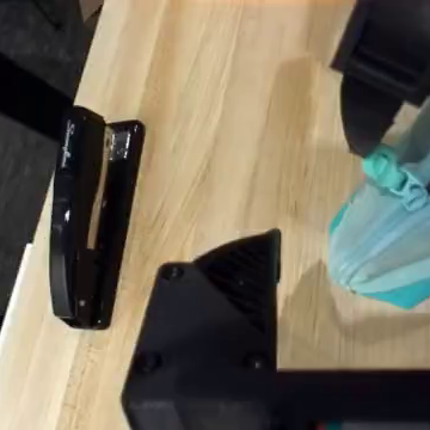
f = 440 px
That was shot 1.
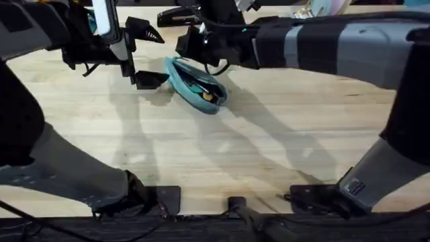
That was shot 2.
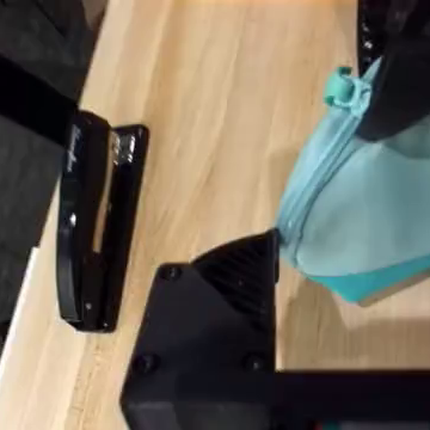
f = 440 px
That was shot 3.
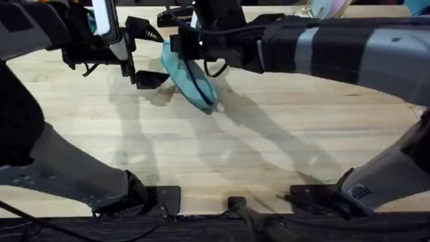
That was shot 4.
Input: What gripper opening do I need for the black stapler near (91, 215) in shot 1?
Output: 0.060 m
